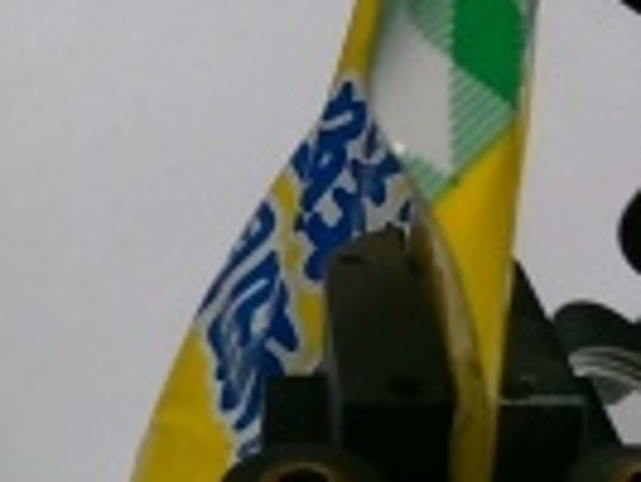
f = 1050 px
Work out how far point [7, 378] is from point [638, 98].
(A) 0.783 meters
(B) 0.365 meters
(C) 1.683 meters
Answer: (B)
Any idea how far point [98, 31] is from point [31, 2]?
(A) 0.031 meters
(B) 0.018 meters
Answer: (A)
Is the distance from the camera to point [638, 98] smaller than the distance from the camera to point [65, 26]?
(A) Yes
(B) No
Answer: (B)
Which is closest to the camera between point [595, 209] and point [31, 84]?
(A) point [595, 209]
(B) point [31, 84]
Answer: (B)
